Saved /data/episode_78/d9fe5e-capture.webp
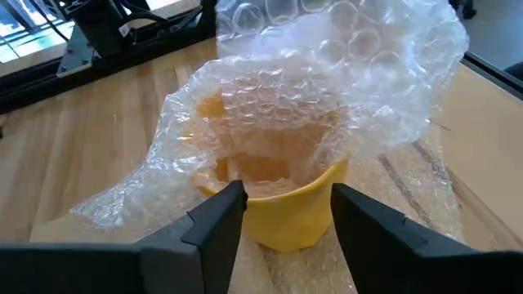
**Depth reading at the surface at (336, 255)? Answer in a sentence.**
The depth is 179 mm.

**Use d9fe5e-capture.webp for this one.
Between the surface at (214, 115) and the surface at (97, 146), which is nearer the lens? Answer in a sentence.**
The closer one is the surface at (214, 115).

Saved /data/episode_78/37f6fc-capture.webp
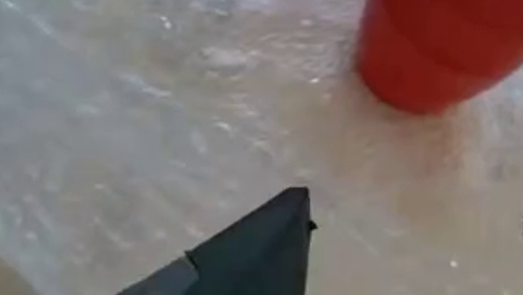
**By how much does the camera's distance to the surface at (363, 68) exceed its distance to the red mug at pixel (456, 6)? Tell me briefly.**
By about 72 mm.

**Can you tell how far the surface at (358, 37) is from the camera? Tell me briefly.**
Close to 285 mm.

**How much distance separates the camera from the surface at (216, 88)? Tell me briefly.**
256 mm or so.

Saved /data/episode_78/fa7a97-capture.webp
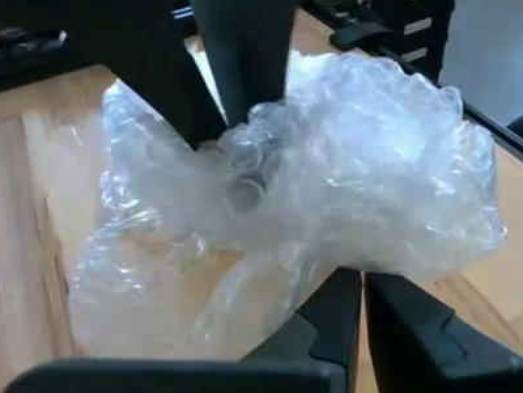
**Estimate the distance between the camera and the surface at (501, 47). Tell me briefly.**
Roughly 1560 mm.

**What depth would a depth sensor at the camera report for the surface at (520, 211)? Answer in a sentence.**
Its depth is about 232 mm.

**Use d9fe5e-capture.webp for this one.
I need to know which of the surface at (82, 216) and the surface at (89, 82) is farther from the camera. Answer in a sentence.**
The farther one is the surface at (89, 82).

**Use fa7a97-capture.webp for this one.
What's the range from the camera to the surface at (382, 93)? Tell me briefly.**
Close to 118 mm.

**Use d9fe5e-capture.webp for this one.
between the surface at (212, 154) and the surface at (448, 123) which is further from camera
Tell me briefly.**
The surface at (448, 123), I'd say.

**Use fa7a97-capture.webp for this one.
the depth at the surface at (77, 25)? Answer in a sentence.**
The depth is 84 mm.

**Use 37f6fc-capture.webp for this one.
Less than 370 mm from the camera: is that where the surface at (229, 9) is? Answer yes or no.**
yes

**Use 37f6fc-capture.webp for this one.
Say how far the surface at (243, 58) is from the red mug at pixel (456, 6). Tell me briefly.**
About 104 mm.

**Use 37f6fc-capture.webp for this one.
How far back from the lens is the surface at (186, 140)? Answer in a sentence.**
The surface at (186, 140) sits about 239 mm away.

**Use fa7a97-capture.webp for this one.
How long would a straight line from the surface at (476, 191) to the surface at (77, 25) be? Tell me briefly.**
~98 mm

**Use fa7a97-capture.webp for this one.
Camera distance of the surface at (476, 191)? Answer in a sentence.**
Its depth is about 106 mm.

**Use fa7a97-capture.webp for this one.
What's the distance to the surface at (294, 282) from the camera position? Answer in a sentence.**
I'd say 113 mm.

